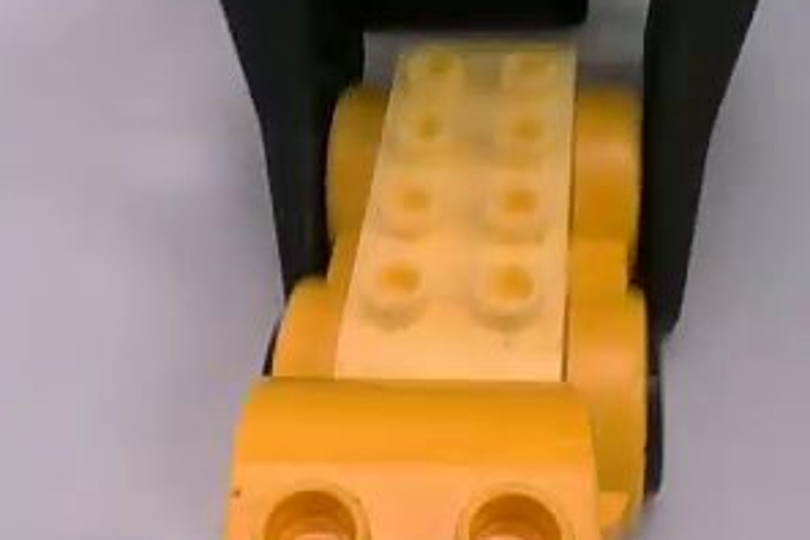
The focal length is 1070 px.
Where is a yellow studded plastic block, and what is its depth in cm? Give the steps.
Pixel: (456, 290)
Edge pixels: (364, 208), (569, 218)
Apparent size = sqrt((569 - 364)^2 + (218 - 208)^2) = 205 px
True size ≈ 3.1 cm
Distance from the camera = focal length * true size / apparent size = 1070 * 3.1 / 205 = 16.2 cm
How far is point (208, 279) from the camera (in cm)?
21.0
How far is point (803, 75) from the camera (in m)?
0.233
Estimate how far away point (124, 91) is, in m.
0.252
